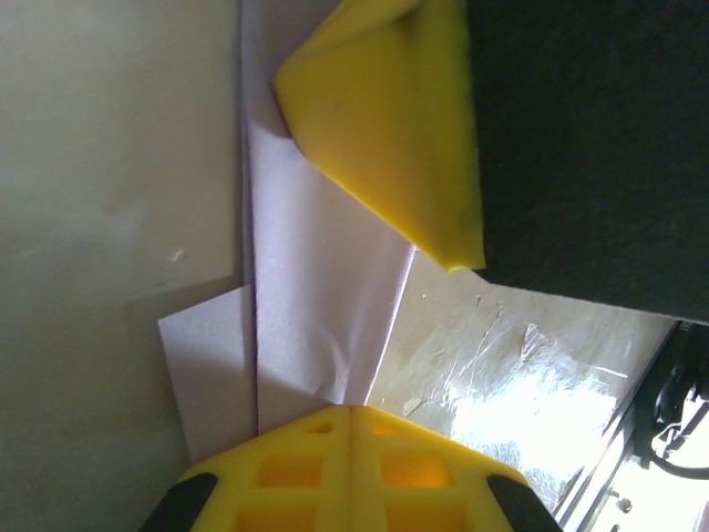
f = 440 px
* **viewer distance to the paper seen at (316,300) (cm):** 8.5
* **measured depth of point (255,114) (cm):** 7.0
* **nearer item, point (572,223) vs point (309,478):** point (572,223)
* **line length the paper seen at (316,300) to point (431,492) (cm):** 3.9
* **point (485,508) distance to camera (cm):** 5.7
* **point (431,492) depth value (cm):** 6.1
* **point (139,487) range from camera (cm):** 6.7
